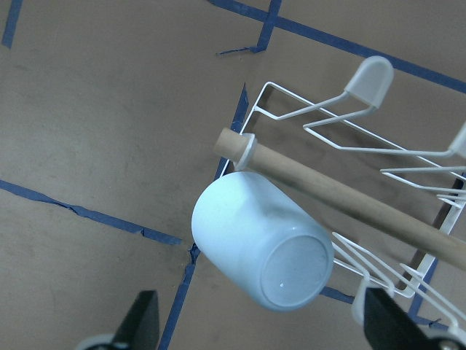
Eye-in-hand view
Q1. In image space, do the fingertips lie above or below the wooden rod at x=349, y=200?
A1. below

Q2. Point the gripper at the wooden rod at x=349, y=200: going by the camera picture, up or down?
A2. up

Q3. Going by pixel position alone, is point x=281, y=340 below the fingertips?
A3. yes

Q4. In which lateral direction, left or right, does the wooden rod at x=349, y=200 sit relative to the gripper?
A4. right

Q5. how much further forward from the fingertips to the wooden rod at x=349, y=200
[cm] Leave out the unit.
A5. 1.2

